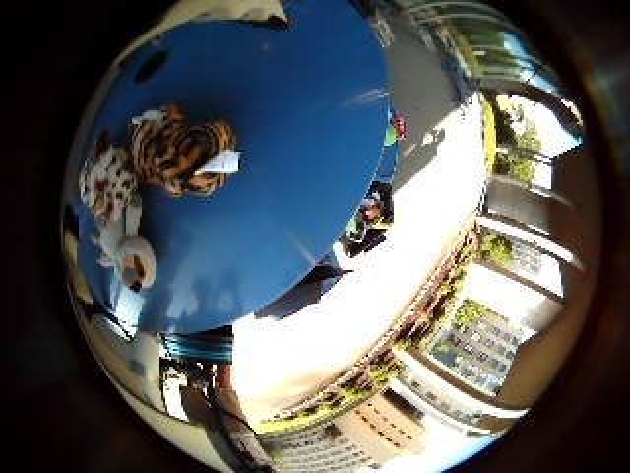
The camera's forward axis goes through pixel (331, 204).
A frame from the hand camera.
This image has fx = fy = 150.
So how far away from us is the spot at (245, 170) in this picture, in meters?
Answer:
0.198 m.
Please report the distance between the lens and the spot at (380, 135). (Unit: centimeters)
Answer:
31.8 cm.
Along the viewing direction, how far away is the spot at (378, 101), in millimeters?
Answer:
286 mm.
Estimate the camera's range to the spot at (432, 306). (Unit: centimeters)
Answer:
380.1 cm.
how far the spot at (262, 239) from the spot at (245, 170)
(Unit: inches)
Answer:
4.7 in.
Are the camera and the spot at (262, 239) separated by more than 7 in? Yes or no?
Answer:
Yes.
